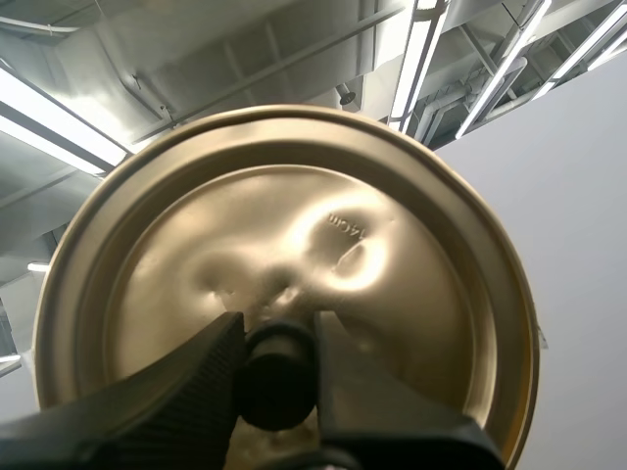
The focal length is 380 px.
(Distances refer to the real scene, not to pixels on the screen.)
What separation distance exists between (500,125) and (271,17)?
1.576m

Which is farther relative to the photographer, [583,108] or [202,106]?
[202,106]

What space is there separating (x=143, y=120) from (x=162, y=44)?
1.641 feet

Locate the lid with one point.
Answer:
[295,216]

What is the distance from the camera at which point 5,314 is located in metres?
2.847

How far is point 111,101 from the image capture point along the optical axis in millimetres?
1915

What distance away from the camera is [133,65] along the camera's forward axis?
179.0 centimetres

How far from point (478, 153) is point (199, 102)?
74.80 inches

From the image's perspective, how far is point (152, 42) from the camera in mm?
1727

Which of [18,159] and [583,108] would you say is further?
[18,159]

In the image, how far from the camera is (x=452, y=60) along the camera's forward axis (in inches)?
113.56

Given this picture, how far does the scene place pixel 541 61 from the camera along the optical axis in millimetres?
3437

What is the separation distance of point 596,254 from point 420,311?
0.506m

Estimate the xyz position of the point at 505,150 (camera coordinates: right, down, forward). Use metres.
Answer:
(0.283, -0.127, 0.580)

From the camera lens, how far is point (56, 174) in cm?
218.4

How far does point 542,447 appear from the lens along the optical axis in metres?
0.474

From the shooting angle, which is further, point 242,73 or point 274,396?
point 242,73

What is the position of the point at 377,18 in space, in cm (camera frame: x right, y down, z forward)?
(30.4, -114.2, 200.4)
